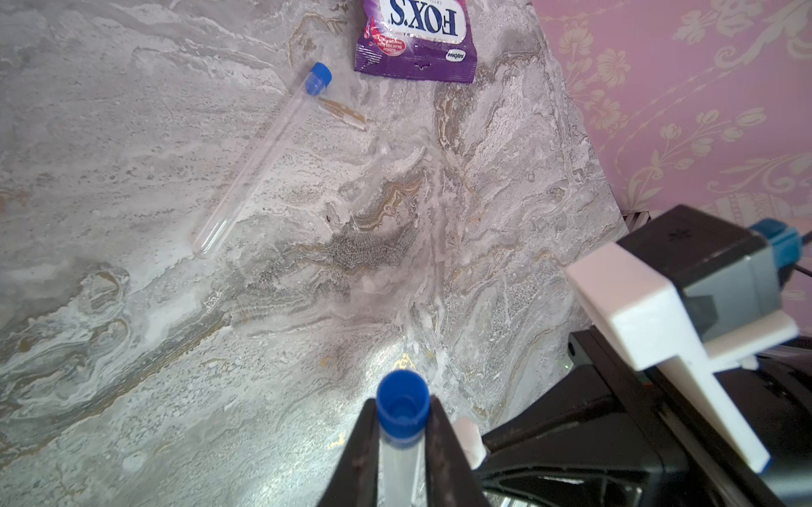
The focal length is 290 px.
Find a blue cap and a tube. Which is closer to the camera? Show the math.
Blue cap: at (401, 389), depth ~ 8.7 cm
Tube: at (294, 113), depth ~ 22.1 cm
Compare the depths: 8.7 < 22.1
Answer: blue cap
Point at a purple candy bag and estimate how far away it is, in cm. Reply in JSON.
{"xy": [415, 43], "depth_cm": 25.2}
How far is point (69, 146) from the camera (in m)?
0.163
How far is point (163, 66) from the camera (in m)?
0.184
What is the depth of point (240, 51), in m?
0.206
